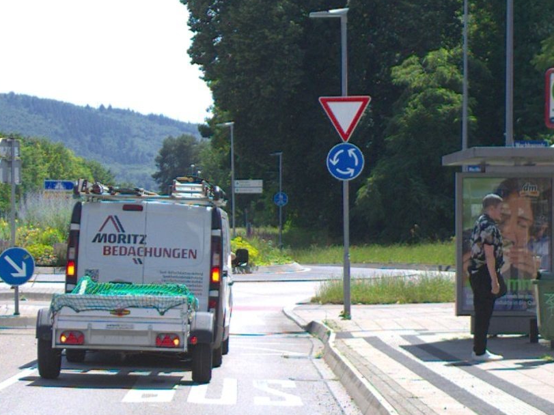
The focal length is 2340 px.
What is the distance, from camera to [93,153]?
262 ft

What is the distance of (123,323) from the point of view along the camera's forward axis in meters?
23.0

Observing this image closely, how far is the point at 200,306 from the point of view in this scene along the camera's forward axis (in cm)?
2302

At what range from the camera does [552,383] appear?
2260 cm

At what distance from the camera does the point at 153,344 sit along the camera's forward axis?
23.2m

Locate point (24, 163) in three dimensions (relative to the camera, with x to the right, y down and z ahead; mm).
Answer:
(-5006, -868, 46197)

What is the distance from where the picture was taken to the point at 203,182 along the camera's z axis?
87.2ft

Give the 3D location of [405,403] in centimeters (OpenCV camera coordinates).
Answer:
(110, 166, 2001)

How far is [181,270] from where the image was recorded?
86.9ft

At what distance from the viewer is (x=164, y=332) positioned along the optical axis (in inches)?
907

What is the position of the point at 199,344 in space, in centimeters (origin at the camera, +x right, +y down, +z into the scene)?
(-77, 135, 2313)

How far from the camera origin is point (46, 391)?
75.8ft
